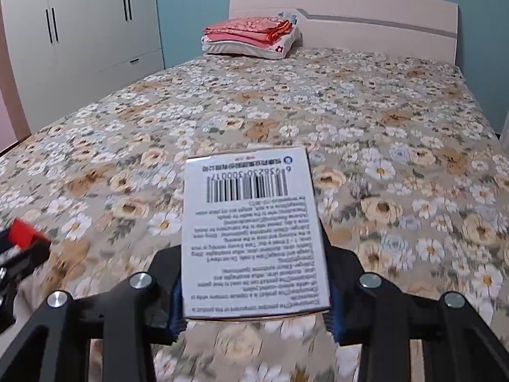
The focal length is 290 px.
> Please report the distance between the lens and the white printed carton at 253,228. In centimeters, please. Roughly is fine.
9
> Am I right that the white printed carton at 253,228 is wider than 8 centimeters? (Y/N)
N
